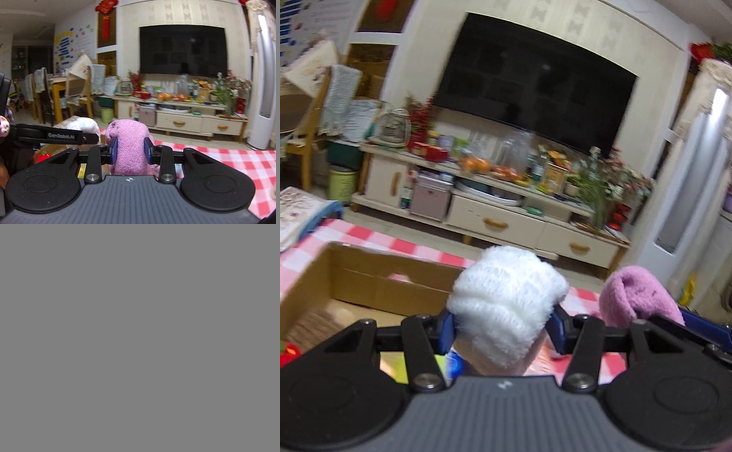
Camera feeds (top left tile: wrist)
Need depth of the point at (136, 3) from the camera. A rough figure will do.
146 centimetres
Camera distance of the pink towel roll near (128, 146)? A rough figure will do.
12 centimetres
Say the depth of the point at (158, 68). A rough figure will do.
158 centimetres
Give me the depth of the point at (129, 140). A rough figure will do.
12 centimetres
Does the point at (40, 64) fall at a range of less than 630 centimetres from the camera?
Yes
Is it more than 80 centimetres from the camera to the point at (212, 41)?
Yes
